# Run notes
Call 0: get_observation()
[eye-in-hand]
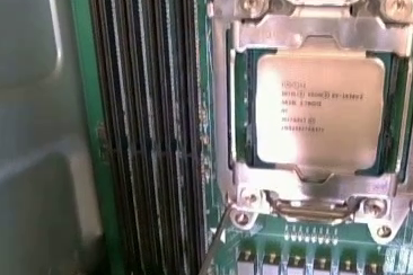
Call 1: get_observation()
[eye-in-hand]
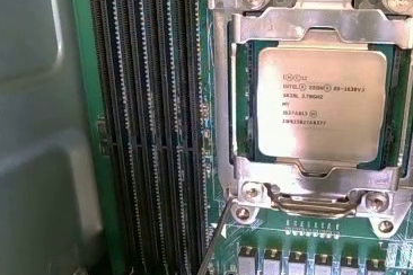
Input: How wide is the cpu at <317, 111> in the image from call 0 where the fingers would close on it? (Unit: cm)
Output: I'd say 4.4 cm.
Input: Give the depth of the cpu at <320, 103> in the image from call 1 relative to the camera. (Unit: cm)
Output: Roughly 15.2 cm from the viewpoint.
